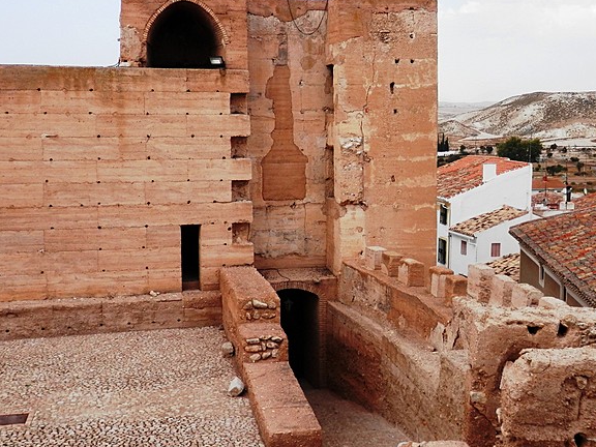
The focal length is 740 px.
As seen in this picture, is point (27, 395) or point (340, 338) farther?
point (340, 338)

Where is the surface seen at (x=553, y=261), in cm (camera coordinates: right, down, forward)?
(562, 83, 1624)

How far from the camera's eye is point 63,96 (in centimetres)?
1263

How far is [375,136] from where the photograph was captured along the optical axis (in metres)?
14.5

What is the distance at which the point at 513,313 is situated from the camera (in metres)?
6.51

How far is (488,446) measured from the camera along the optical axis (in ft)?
22.6

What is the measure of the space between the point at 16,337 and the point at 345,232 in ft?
20.6

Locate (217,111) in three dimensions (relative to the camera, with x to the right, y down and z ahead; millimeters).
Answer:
(-1422, -1993, 13233)

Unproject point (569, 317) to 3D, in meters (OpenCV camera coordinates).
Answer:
(2.34, 0.81, 6.34)

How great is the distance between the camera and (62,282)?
12.9 meters

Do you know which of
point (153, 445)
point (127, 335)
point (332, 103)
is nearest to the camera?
point (153, 445)

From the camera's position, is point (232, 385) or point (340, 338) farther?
point (340, 338)

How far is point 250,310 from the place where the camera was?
10.8 metres

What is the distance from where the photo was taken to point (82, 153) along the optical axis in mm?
12800

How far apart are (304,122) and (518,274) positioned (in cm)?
923

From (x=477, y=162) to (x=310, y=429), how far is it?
2723 cm

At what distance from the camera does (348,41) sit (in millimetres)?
14148

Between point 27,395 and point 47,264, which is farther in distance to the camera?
point 47,264

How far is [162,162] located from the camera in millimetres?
13116

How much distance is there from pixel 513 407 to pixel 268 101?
10237 mm

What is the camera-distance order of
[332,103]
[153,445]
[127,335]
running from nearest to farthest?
[153,445], [127,335], [332,103]

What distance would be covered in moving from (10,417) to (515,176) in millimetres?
24790

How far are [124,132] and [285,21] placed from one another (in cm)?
403
